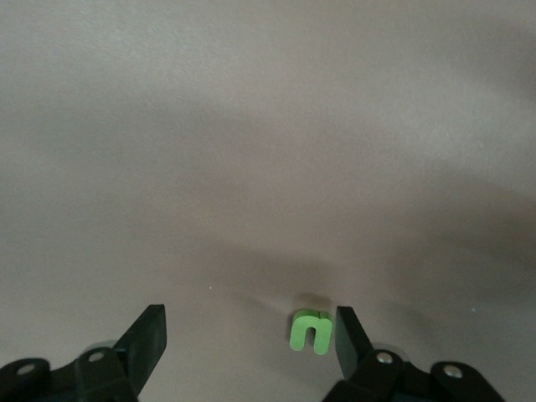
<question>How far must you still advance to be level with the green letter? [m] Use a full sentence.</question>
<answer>The approach depth from the fingertips to the green letter is about 0.024 metres.</answer>
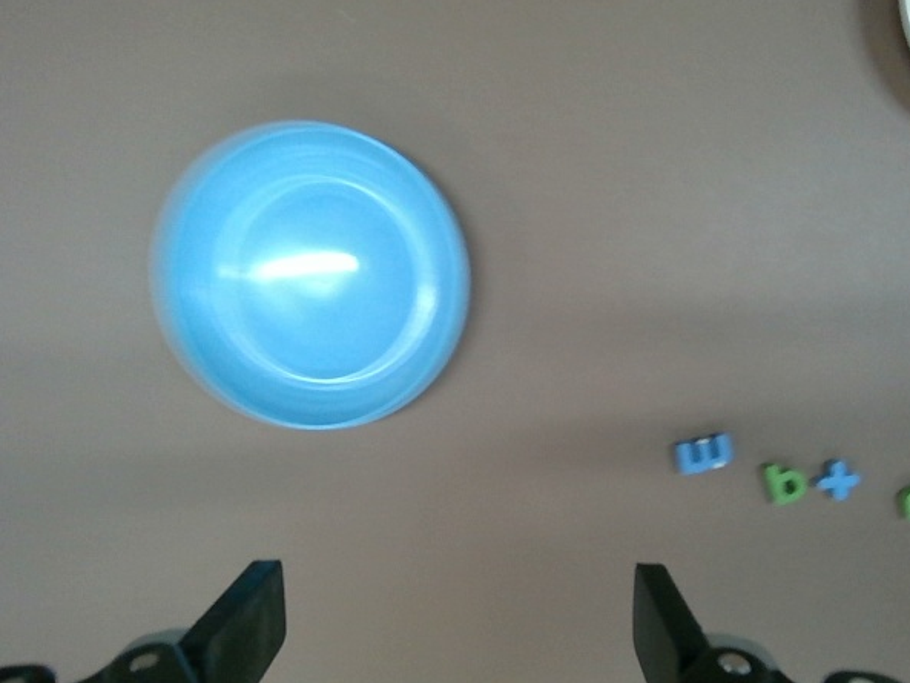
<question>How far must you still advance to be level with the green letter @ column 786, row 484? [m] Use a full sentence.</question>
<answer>The approach depth from the fingertips to the green letter @ column 786, row 484 is about 0.283 metres.</answer>
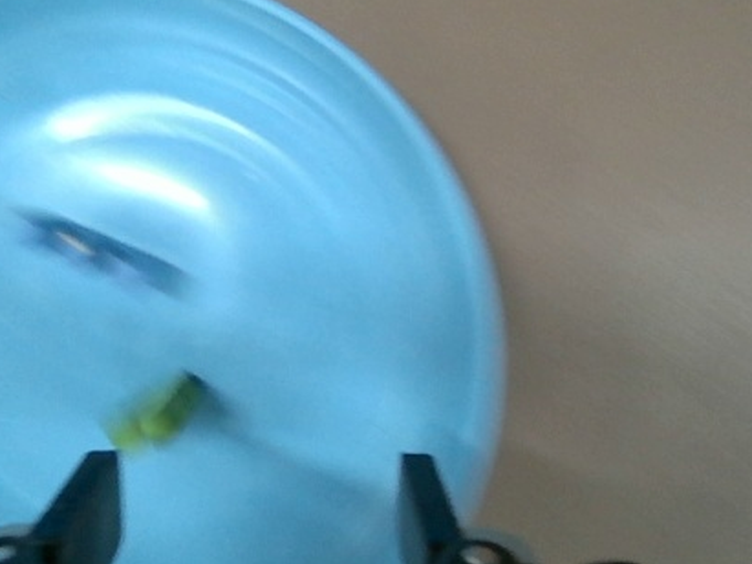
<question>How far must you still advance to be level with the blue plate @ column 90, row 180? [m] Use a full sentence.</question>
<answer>The approach depth from the fingertips to the blue plate is about 0.042 metres.</answer>
